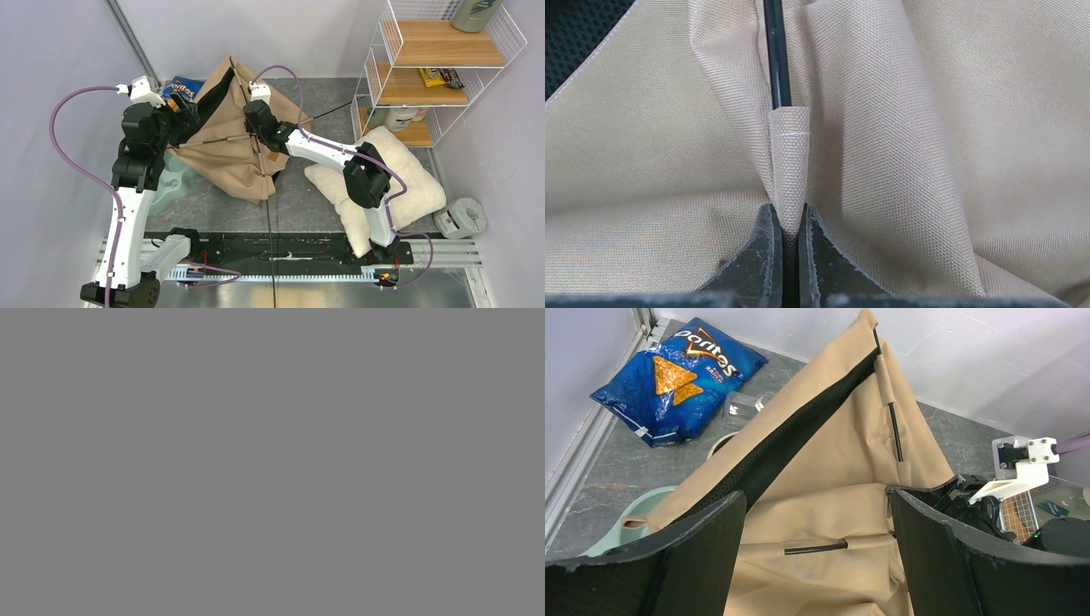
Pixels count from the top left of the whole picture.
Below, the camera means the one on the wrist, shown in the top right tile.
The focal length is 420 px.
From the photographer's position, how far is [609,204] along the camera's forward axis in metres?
0.18

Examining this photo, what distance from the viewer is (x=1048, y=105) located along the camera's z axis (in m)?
0.19

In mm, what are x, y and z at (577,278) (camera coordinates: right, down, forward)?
(-92, 48, 156)

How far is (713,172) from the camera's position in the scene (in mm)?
180

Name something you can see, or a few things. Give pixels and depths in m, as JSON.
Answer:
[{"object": "thin black pole", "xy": [772, 20], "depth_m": 0.134}]

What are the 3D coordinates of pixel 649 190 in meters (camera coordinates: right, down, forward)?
(-0.073, 0.016, 0.180)

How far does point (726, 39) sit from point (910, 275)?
10.4 centimetres

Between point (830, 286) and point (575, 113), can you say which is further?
point (575, 113)

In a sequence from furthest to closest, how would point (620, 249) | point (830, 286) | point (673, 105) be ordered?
1. point (673, 105)
2. point (620, 249)
3. point (830, 286)

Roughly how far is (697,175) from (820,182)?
60 mm

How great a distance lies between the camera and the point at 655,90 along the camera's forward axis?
0.18 metres

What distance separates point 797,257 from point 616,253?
0.320ft

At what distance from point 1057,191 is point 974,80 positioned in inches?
2.43

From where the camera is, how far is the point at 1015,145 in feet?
0.63

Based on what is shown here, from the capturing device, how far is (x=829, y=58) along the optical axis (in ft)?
0.47

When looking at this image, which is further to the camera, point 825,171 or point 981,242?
point 981,242

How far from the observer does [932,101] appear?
136 mm

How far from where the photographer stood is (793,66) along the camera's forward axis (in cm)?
14.6
